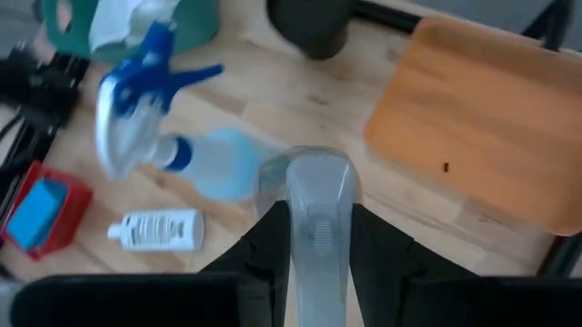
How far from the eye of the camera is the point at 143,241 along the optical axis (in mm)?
496

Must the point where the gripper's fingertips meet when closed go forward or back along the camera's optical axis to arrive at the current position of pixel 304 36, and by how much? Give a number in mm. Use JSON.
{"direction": "forward", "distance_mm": 284}

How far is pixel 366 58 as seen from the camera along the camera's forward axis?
461mm

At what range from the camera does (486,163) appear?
39.9 centimetres

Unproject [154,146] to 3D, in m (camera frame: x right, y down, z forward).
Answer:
(-0.103, -0.014, 0.222)

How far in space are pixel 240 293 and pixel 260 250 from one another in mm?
29

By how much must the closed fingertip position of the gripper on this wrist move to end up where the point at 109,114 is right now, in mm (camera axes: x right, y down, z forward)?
(-122, -50, 72)

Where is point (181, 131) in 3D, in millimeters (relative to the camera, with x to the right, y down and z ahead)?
(-200, -62, 538)

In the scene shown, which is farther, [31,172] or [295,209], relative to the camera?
[31,172]

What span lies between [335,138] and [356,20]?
195 mm

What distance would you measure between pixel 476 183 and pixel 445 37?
0.664 feet

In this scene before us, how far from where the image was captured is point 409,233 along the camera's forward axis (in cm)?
41.8

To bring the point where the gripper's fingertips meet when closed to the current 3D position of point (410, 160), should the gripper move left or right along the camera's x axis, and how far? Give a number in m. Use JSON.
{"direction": "right", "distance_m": 0.162}

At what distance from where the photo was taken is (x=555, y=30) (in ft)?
1.20

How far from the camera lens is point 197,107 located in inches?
21.01

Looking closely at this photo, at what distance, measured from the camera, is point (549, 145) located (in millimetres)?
382

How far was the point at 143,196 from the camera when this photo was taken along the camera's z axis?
0.55 metres

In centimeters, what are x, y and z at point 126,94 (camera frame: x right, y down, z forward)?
(-10.1, -4.4, 18.0)

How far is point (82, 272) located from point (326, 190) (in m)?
0.65

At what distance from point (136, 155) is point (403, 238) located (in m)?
0.20

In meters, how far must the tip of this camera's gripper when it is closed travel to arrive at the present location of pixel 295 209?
0.01

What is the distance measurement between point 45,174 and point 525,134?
2.586ft

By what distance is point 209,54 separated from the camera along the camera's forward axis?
539 mm

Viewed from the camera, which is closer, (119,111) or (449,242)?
(119,111)

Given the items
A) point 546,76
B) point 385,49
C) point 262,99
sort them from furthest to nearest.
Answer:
point 262,99, point 385,49, point 546,76

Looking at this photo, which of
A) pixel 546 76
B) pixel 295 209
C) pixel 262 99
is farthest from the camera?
pixel 262 99
